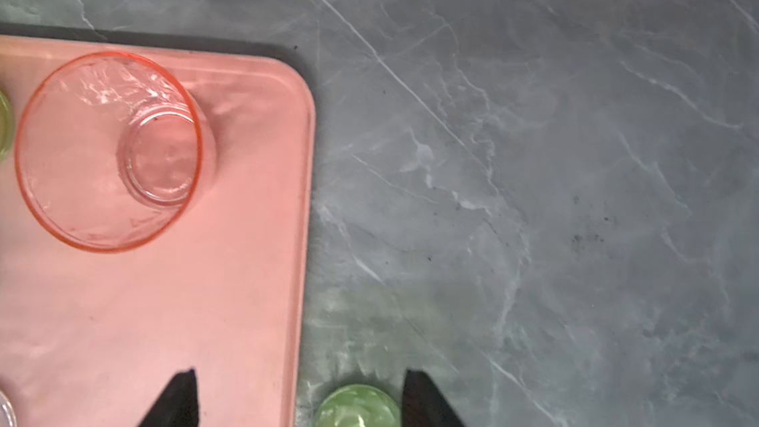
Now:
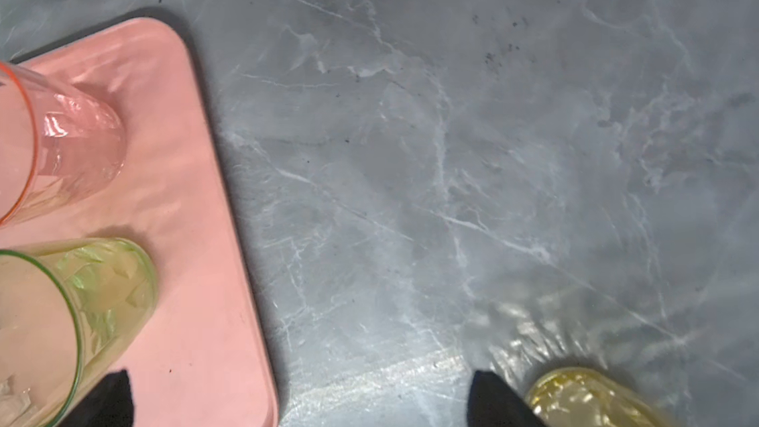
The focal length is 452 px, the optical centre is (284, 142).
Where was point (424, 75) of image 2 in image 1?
[517, 230]
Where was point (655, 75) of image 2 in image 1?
[698, 310]
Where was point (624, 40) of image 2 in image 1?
[685, 271]
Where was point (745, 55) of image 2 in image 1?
out of view
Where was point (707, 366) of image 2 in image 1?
out of view
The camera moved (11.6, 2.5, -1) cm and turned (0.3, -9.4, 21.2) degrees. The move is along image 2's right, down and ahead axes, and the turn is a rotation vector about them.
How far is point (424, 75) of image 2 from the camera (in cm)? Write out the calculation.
Same point in image 1: (517, 230)
Lens distortion: small
With the camera's turn undone = (517, 230) rotated by (-0.3, 9.4, -21.2) degrees = (639, 127)
Shift in x = 639 − 424 = 215 px
Pixels from centre = 639 − 284 = 355 px
Depth = (focal length × move right − pixels from centre × move ahead) ÷ shift = (452 × 11.6 − 355 × (-1)) ÷ 215 = (5243.2 − (-355)) ÷ 215 = 5598.2 ÷ 215 = 26.0 cm
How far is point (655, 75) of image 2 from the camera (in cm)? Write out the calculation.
Same point in image 1: (698, 310)
Lens distortion: small, but non-square pixels can throw off triangulation
Estimated depth ≈ 24.1 cm
